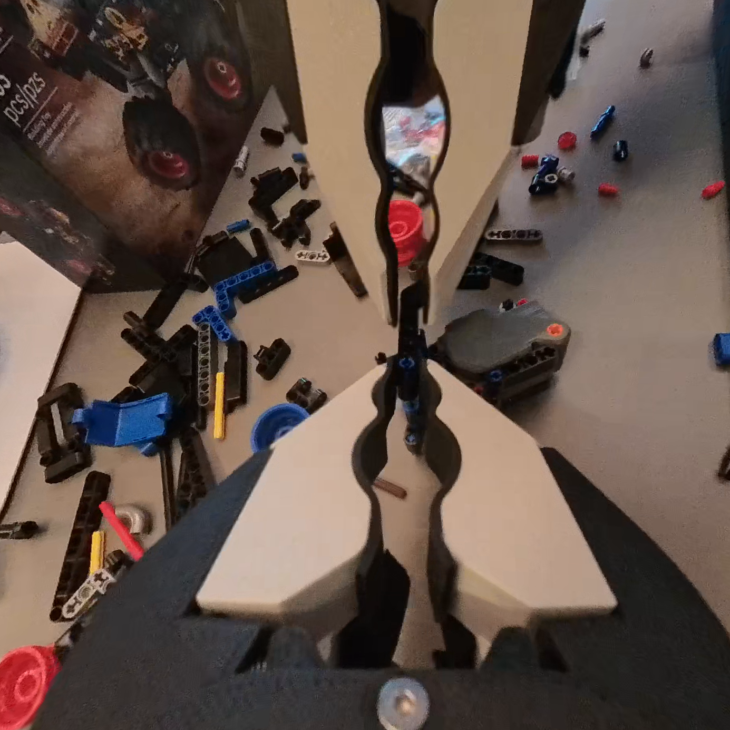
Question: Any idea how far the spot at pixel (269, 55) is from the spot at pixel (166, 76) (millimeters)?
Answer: 193 mm

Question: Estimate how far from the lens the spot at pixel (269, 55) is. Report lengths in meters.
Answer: 0.13 m

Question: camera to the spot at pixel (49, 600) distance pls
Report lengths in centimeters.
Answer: 21 cm

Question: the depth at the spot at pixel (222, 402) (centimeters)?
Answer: 24 cm

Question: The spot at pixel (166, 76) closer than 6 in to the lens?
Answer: No

